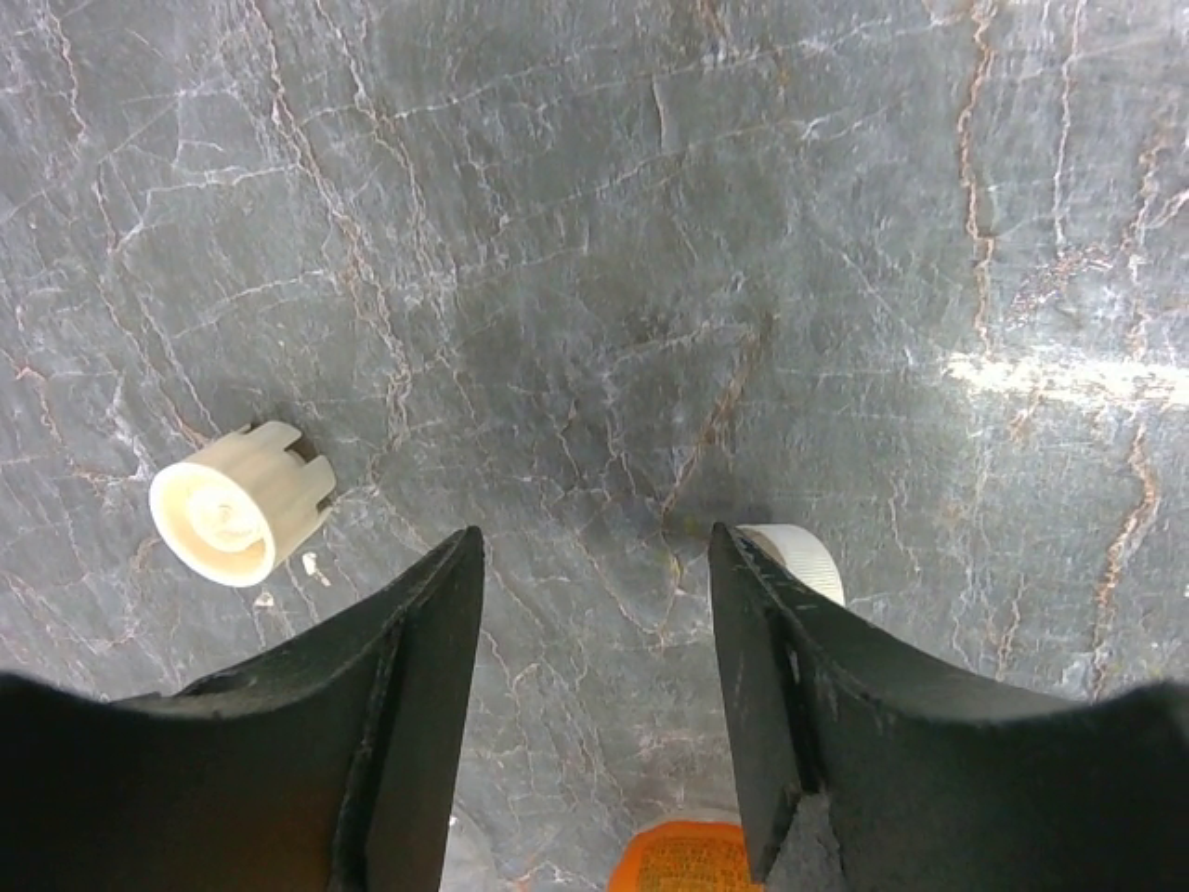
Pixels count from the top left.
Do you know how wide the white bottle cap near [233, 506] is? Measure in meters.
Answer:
~0.036 m
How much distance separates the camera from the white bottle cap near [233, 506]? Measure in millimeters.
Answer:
~164 mm
